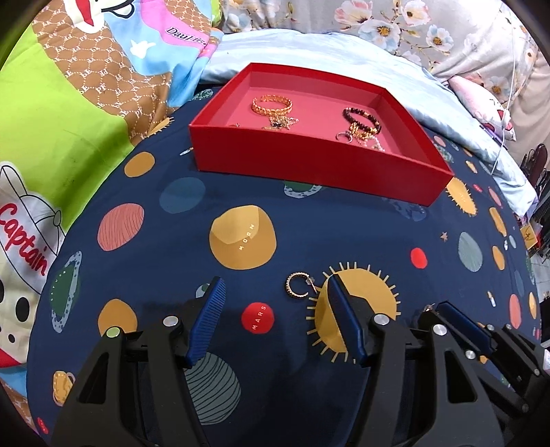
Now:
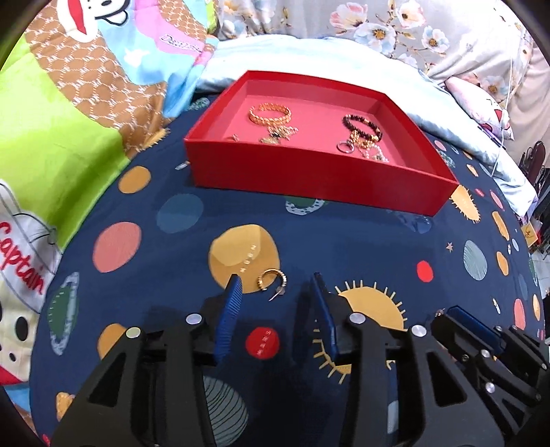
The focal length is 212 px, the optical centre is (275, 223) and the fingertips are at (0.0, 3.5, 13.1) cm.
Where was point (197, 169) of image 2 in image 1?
[200, 153]
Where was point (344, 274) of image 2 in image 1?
[338, 255]
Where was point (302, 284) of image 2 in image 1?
[297, 263]
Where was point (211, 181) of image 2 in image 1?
[214, 165]
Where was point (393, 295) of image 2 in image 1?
[386, 278]
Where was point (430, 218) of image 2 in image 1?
[425, 208]
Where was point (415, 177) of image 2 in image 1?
[411, 166]
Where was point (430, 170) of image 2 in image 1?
[425, 160]
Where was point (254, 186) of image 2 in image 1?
[255, 171]
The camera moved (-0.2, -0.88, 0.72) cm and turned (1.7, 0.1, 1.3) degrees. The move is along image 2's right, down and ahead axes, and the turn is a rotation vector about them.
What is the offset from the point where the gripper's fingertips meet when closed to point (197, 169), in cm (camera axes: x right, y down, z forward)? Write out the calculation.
Match in image 1: (200, 153)
Lens distortion: small
Corrected for the turn = (200, 153) rotated by (-1.7, -0.1, -1.3) degrees = (199, 162)
Shift in y = 162 - 169 = -7 px, too small to triangulate
Estimated depth ≈ 15.8 cm
Right of the camera ≈ -6.3 cm
Down from the camera ≈ -4.4 cm
Offset = (right, down, depth) - fingertips = (-6.3, -4.4, 15.8) - (0.0, 3.5, 13.1) = (-6.3, -7.9, 2.7) cm
Between the fingers? no
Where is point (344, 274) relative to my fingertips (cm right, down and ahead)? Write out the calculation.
Match in image 1: (338, 255)
Lens distortion: too large to triangulate
Estimated depth ≈ 13.9 cm
Right of the camera ≈ 4.8 cm
Down from the camera ≈ 3.5 cm
Offset = (right, down, depth) - fingertips = (4.8, 3.5, 13.9) - (0.0, 3.5, 13.1) = (4.8, 0.0, 0.8) cm
Between the fingers? maybe
